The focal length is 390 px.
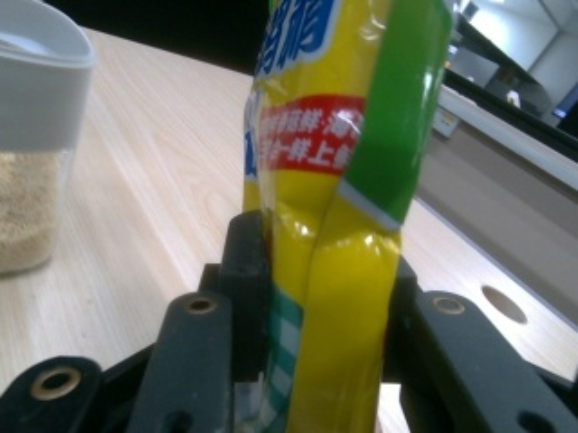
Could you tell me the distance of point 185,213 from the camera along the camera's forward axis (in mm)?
273

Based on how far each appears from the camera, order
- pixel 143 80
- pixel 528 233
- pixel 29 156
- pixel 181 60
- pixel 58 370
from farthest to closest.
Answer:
pixel 528 233
pixel 181 60
pixel 143 80
pixel 29 156
pixel 58 370

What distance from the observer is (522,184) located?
1.299 metres

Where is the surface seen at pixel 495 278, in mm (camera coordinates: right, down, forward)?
(227, 69, 447)

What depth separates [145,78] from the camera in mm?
448

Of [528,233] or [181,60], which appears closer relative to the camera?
[181,60]

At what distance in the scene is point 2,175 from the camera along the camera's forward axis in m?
0.144

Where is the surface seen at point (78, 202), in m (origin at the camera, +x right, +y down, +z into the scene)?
(-0.128, -0.008, 0.231)

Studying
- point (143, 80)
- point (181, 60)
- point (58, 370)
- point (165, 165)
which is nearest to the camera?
point (58, 370)

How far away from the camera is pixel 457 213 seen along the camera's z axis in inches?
58.18

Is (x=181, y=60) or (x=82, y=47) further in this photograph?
(x=181, y=60)

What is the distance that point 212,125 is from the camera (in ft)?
1.403

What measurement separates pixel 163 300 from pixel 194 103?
308mm

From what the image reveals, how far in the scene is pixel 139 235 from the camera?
0.765ft

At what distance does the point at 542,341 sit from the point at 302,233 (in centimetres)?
39.7

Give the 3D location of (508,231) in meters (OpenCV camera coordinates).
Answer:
(0.716, 0.050, 1.329)

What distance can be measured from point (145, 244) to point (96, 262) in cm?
3.4

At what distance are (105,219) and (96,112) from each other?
148mm

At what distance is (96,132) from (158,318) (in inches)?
7.38

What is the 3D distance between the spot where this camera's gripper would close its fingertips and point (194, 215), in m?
0.178

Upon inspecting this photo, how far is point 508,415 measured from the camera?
0.162 feet

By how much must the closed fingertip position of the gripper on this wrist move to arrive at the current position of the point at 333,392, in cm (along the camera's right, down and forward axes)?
(0.6, 2.3, -4.6)

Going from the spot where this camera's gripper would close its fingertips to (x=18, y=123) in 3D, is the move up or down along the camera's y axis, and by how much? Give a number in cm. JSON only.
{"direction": "up", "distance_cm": 3.9}

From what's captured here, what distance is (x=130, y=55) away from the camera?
0.490 meters

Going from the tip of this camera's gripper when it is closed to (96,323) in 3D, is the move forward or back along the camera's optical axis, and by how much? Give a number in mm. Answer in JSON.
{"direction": "forward", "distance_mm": 60}

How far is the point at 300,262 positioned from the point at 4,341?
0.475 feet

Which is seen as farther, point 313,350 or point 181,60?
point 181,60
